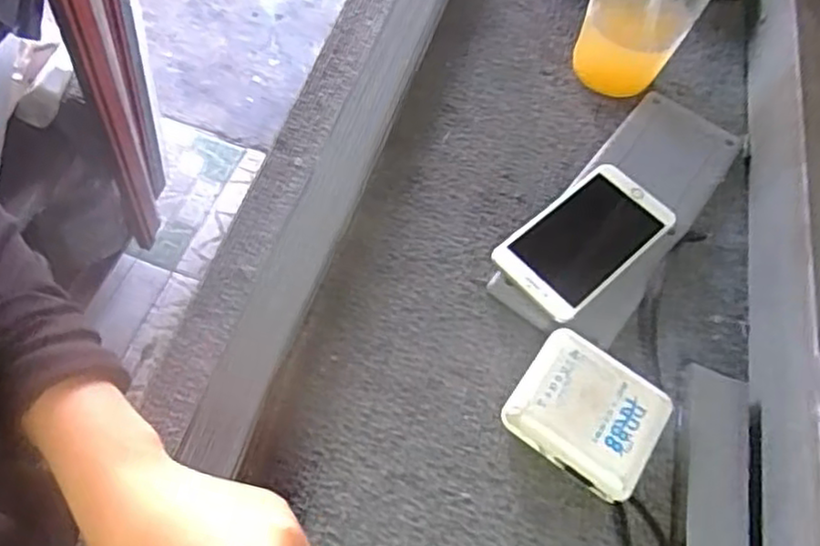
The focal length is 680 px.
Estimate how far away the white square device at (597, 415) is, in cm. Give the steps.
Edges: (524, 372), (650, 458)
Physical size across the view ≈ 10.6 cm
Apparent size = √((650 − 524)² + (458 − 372)²) = 153 px
Distance from the camera = focal length × physical size / apparent size = 680 × 10.6 / 153 = 47.1 cm
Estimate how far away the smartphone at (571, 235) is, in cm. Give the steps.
Edges: (523, 291), (640, 187)
Physical size across the view ≈ 12.9 cm
Apparent size = √((640 − 523)² + (291 − 187)²) = 157 px
Distance from the camera = focal length × physical size / apparent size = 680 × 12.9 / 157 = 55.9 cm
